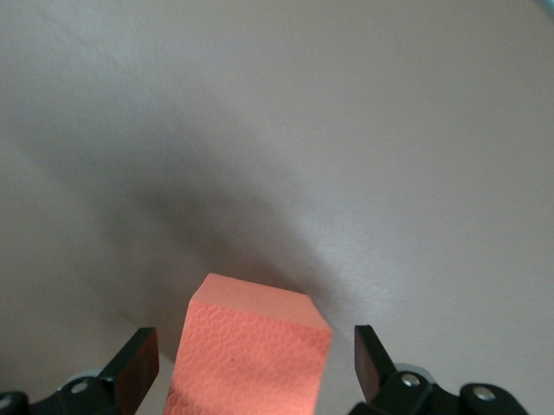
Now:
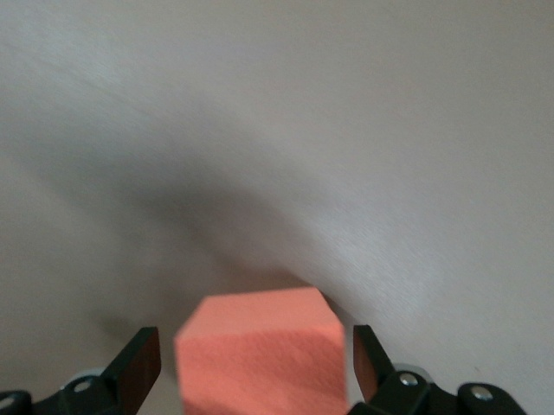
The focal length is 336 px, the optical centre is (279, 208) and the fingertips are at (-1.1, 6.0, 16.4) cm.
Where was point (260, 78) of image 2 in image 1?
[269, 81]
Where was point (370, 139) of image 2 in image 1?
[361, 152]
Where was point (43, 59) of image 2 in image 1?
[73, 31]
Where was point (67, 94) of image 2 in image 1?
[91, 68]
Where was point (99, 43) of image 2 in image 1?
[127, 25]
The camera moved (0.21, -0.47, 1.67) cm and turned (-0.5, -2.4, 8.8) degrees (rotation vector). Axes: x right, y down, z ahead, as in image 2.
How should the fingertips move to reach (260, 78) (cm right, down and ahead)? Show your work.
In image 1: (269, 81)
Lens distortion: small
Corrected for the turn = (269, 81) rotated by (0.5, 2.4, -8.8) degrees = (263, 80)
Disparity in x = 263 - 260 = 3 px, too small to triangulate
Depth by eye ≈ 17.9 cm
Right of the camera = (x - centre x) · depth / focal length = (260 - 279) · 17.9 / 336 = -1.0 cm
Down from the camera = (y - centre y) · depth / focal length = (78 - 208) · 17.9 / 336 = -6.9 cm
Offset = (right, down, depth) - fingertips = (-1.0, -6.9, 17.9) - (-1.1, 6.0, 16.4) = (0.1, -12.9, 1.5) cm
If I closed now, would that point be between the fingertips? no
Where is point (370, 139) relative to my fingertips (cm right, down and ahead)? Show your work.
In image 1: (361, 152)
Lens distortion: small
Corrected for the turn = (361, 152) rotated by (0.5, 2.4, -8.8) degrees = (366, 135)
Disparity in x = 366 - 370 = -4 px, too small to triangulate
Depth by eye ≈ 18.0 cm
Right of the camera = (x - centre x) · depth / focal length = (370 - 279) · 18.0 / 336 = 4.9 cm
Down from the camera = (y - centre y) · depth / focal length = (139 - 208) · 18.0 / 336 = -3.7 cm
Offset = (right, down, depth) - fingertips = (4.9, -3.7, 18.0) - (-1.1, 6.0, 16.4) = (6.0, -9.7, 1.6) cm
If I closed now, would that point be between the fingertips? no
